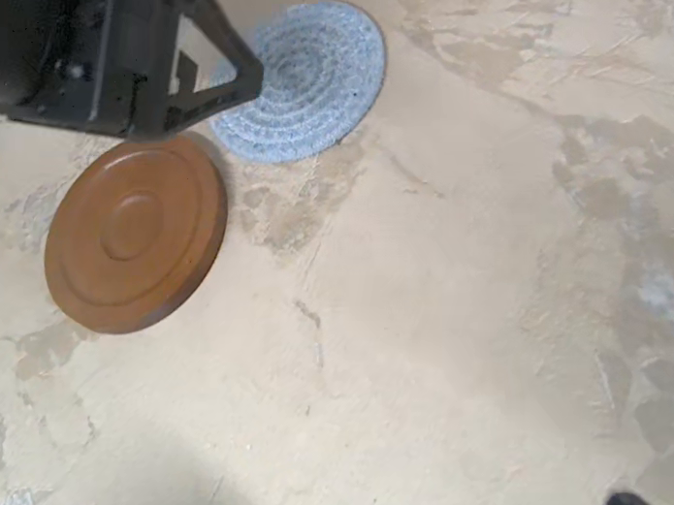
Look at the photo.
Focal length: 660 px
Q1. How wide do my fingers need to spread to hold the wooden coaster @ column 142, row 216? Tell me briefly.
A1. 10.8 cm, roughly.

